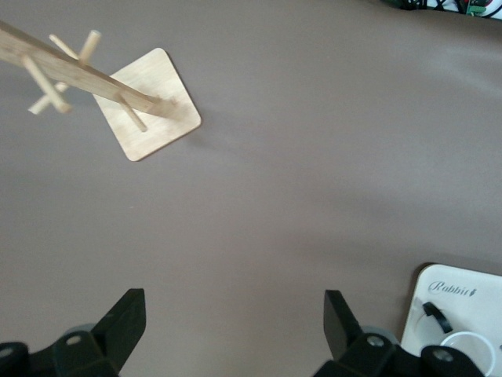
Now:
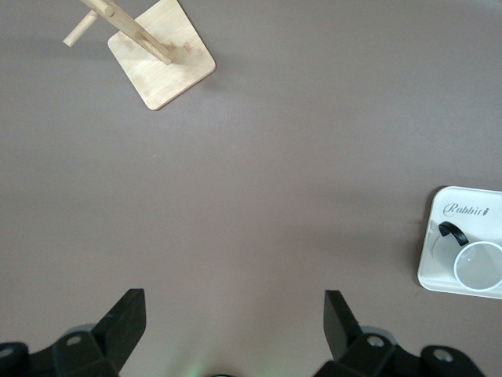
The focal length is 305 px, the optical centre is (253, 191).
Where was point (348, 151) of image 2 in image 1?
[333, 219]
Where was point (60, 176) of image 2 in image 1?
[30, 220]
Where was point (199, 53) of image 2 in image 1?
[185, 107]
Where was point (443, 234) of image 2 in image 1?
[427, 313]
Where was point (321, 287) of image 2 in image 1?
[297, 357]
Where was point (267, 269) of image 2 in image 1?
[240, 334]
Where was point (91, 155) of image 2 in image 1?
[65, 202]
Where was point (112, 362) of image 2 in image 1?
on the gripper
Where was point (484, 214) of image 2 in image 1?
[471, 294]
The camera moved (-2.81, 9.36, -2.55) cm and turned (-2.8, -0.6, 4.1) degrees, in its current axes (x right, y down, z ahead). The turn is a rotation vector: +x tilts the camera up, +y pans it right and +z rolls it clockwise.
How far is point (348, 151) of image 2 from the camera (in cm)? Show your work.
Match in image 1: (333, 219)
Lens distortion: small
Without the rotation = (333, 219) rotated by (2.8, 0.6, -4.1) degrees = (337, 198)
Shift in y = 198 − 151 = 47 px
Pixels from centre = 198 − 191 = 7 px
Depth = (focal length × move down − pixels from centre × move ahead) ÷ shift = (305 × 9.36 − 7 × (-2.55)) ÷ 47 = (2854.8 − (-17.85)) ÷ 47 = 2872.65 ÷ 47 = 61.1 cm
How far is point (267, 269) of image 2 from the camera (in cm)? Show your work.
Match in image 1: (240, 334)
Lens distortion: small
Without the rotation = (240, 334) rotated by (2.8, 0.6, -4.1) degrees = (253, 317)
Shift in y = 317 − 269 = 48 px
Pixels from centre = 317 − 191 = 126 px
Depth = (focal length × move down − pixels from centre × move ahead) ÷ shift = (305 × 9.36 − 126 × (-2.55)) ÷ 48 = (2854.8 − (-321.3)) ÷ 48 = 3176.1 ÷ 48 = 66.2 cm
